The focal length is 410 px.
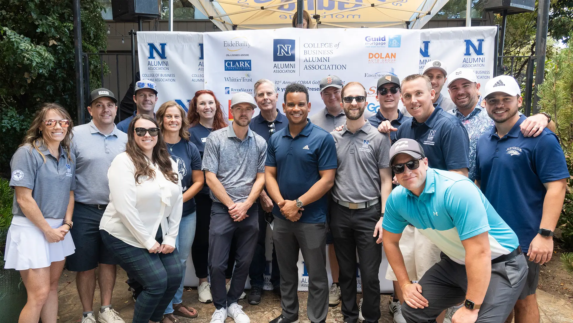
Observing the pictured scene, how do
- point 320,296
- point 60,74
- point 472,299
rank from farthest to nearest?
point 60,74 → point 320,296 → point 472,299

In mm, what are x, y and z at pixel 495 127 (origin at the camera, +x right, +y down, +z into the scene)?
(1596, -258, 3105)

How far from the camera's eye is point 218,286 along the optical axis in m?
3.72

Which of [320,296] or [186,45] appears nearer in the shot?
[320,296]

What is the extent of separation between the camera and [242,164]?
3826 millimetres

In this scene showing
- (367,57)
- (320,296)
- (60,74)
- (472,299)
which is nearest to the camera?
(472,299)

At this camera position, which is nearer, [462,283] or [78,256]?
[462,283]

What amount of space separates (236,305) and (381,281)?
1609 mm

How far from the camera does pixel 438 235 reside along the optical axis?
270 centimetres

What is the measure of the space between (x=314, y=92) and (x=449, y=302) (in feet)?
9.18

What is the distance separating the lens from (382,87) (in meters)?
3.78

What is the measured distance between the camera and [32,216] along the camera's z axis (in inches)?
120

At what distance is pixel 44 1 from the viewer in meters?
5.37

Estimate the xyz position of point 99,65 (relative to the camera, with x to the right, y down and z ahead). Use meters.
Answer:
(-2.90, -1.48, 6.31)

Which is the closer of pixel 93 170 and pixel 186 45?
pixel 93 170

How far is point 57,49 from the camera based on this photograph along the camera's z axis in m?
5.53

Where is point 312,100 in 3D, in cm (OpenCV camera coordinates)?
(31, -72, 484)

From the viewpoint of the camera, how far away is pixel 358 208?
3443 mm

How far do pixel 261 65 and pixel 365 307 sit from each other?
292cm

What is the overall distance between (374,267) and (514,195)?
4.03 ft

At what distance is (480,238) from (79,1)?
16.8 feet

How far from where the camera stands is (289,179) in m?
3.46

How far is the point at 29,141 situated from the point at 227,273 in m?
2.15
